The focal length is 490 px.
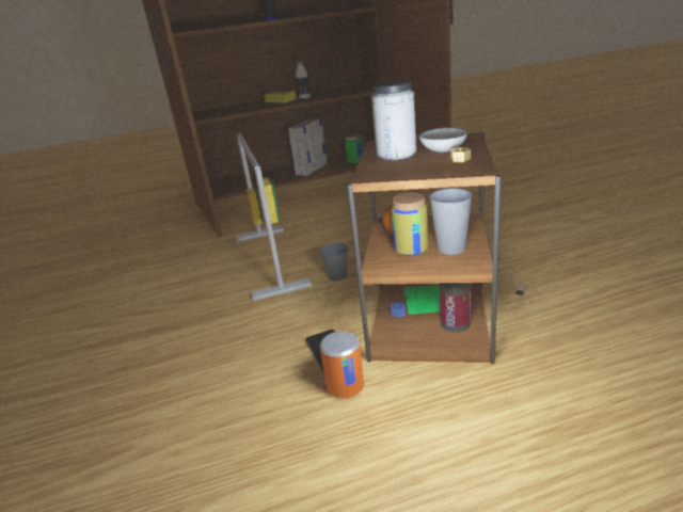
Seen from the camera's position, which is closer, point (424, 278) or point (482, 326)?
point (424, 278)

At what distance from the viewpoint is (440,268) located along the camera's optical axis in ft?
3.067

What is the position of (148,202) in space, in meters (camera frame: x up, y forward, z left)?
(0.236, 2.148, 0.843)

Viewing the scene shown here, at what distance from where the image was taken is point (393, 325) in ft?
3.628

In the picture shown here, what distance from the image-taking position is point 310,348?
1.081 m

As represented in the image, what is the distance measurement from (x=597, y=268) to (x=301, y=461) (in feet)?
2.928

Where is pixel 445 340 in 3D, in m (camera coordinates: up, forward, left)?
(-0.179, 1.037, -0.220)

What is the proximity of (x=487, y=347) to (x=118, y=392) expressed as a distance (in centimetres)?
77.4

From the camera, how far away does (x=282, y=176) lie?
86.92 inches

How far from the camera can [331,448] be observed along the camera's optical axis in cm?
83.7

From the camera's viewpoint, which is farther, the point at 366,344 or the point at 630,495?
the point at 366,344

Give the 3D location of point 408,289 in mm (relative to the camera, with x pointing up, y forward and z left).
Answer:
(-83, 1218, -166)

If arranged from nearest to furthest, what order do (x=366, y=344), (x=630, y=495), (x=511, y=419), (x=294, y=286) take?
(x=630, y=495)
(x=511, y=419)
(x=366, y=344)
(x=294, y=286)

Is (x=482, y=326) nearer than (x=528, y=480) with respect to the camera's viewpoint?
No

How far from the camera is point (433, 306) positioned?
3.736ft

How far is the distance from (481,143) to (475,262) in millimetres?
244

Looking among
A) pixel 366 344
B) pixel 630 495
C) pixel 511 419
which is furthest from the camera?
pixel 366 344

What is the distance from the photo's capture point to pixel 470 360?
38.84 inches

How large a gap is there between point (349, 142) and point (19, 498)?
5.760ft

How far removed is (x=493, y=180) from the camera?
809 mm

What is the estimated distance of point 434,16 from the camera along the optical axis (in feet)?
5.470

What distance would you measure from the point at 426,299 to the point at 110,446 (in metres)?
0.725

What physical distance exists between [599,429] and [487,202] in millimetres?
1024
